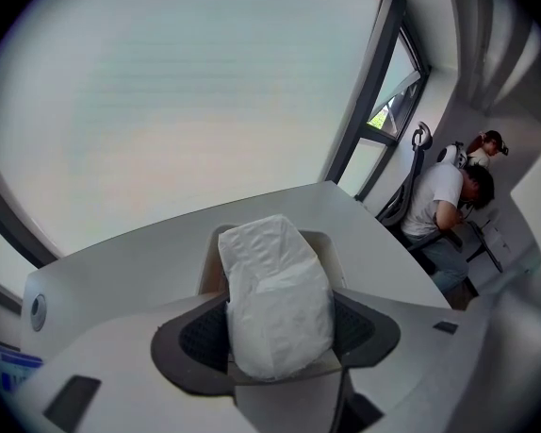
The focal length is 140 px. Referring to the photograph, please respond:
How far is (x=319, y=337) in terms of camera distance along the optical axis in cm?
6.1

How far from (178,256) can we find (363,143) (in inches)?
46.48

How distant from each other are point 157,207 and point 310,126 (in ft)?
2.51

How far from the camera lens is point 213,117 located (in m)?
0.41

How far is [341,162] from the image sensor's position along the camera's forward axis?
2.480 feet

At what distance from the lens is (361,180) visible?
48.03 inches

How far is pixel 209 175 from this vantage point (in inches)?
21.77

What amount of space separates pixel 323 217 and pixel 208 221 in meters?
0.20

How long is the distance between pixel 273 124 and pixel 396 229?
2.994ft

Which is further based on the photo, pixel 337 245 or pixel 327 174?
pixel 327 174

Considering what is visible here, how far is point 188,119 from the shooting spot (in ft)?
1.22

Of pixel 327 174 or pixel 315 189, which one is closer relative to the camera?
pixel 315 189

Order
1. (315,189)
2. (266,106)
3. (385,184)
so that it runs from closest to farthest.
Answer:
(315,189) < (266,106) < (385,184)

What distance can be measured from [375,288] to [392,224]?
30.44 inches

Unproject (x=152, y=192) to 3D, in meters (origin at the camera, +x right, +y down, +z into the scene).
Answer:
(-0.450, -0.092, 0.457)

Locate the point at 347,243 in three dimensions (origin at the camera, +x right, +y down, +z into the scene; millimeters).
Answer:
(127, 45, 214)

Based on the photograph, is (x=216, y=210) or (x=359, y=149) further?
(x=359, y=149)

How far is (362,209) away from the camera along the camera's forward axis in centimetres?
29.8

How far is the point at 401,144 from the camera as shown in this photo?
874 mm

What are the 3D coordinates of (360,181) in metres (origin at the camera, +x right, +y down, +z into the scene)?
(0.877, -0.349, 1.226)

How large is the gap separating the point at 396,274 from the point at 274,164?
0.64 meters

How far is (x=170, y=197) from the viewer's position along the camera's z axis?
0.52 meters

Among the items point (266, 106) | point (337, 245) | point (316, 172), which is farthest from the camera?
point (316, 172)
